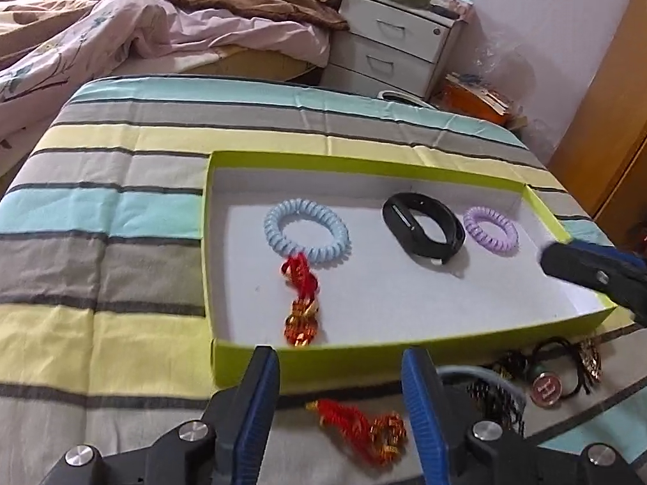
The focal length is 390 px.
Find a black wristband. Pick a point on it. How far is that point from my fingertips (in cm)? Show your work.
Where the fingertips would meet: pixel (343, 356), depth: about 13.1 cm
Black wristband: pixel (399, 218), depth: about 26.8 cm
Forward = object depth - fingertip depth = 26.8 - 13.1 = 13.7 cm
Right of the fingertips: about 3.9 cm
Down from the fingertips: about -6.0 cm
Straight-line distance = sqrt(forward^2 + right^2 + down^2) = sqrt(13.7^2 + 3.9^2 + (-6.0)^2) = 15.5 cm
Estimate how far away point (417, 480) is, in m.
0.157
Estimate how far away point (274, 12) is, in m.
1.026
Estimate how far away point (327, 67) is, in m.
1.336
